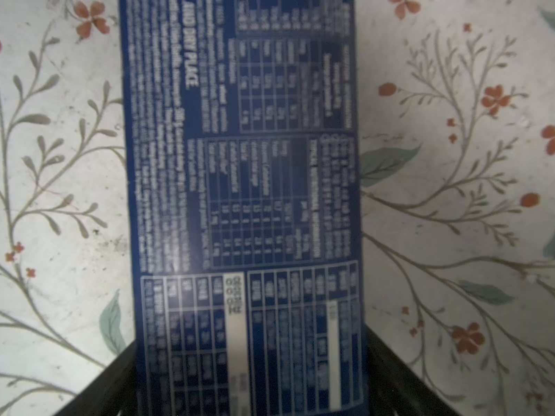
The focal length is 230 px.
Q1. Given 7.4 inches, is the surface at (476,133) nearer the camera than that? Write 1 for yes and 0 for no.
A1. 1

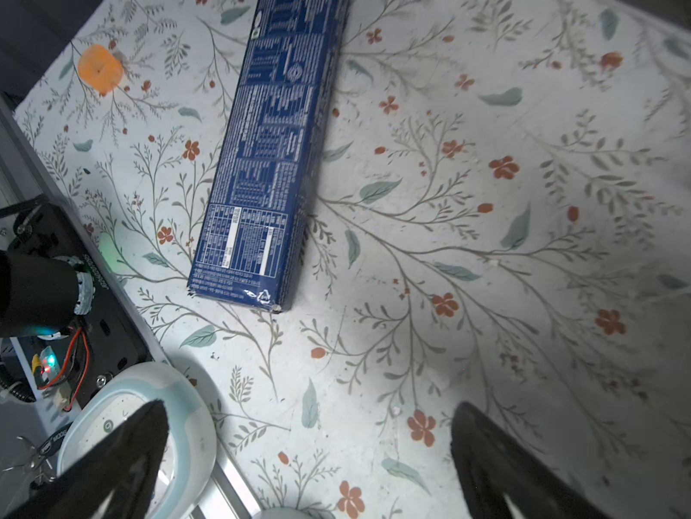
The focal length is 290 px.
Q2. Given 10 inches, is the surface at (336,480) nearer the camera than that? Write 1 for yes and 0 for no.
A2. 1

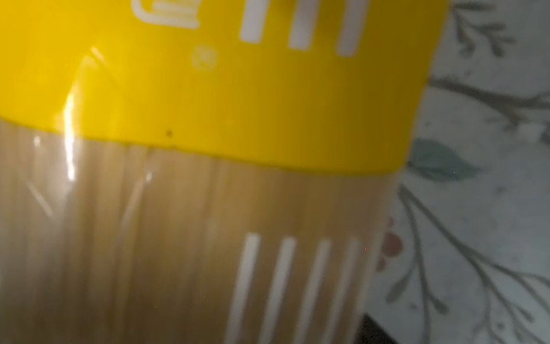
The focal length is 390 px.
Q3. Given 5 inches, is the surface at (528,203) nearer the camera than that? Write 1 for yes and 0 for no.
A3. 1

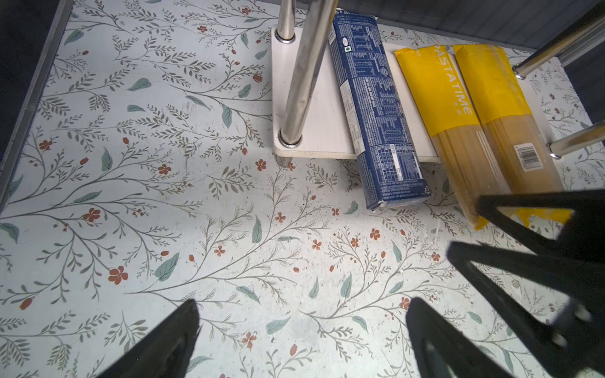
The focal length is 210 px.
Q4. Given 6 inches, is the surface at (215,174) nearer the camera than that? Write 1 for yes and 0 for no.
A4. 0

